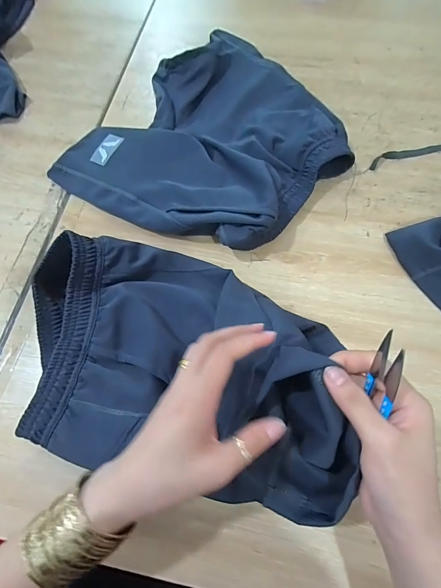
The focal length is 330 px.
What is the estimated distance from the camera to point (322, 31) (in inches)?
24.00

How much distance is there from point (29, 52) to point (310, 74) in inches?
20.11

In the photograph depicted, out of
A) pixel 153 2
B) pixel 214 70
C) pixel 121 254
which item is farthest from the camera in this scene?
pixel 153 2

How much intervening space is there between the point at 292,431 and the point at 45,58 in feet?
2.408

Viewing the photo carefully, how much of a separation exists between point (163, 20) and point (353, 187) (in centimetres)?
49.6

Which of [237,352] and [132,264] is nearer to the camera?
[237,352]

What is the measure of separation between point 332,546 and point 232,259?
321 mm

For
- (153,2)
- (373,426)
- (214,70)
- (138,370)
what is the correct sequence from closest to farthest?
(373,426) < (138,370) < (214,70) < (153,2)

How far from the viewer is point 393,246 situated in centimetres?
41.7

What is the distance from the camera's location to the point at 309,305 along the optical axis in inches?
15.75

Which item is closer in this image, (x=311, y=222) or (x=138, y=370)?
(x=138, y=370)

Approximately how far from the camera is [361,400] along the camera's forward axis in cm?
21.6

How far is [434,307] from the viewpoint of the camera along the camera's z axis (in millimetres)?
392

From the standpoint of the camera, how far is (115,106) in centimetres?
53.8

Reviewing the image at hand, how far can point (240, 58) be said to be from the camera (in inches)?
21.72

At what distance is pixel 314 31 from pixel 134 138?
419mm

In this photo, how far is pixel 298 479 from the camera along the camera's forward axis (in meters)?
0.272

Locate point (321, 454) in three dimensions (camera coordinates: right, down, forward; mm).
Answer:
(75, 119, 241)

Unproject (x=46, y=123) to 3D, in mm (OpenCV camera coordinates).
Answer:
(-284, -278, 530)

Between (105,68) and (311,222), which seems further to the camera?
(105,68)

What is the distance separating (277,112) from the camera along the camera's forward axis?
0.500m

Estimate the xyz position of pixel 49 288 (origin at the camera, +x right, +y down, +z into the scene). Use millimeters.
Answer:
(-200, -6, 381)

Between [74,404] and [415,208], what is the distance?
49.4cm
